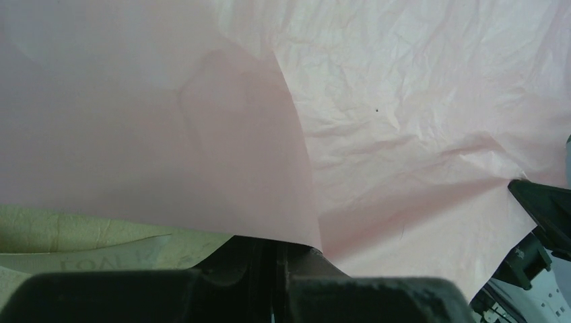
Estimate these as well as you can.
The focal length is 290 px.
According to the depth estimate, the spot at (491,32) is 26.5 centimetres from the camera.
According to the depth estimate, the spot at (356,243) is 24.3 centimetres from the camera.
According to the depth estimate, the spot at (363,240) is 24.5 centimetres from the camera.
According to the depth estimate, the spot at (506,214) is 31.5 centimetres from the camera.
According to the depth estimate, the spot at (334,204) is 23.1 centimetres from the camera.
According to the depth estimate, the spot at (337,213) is 23.4 centimetres from the camera.
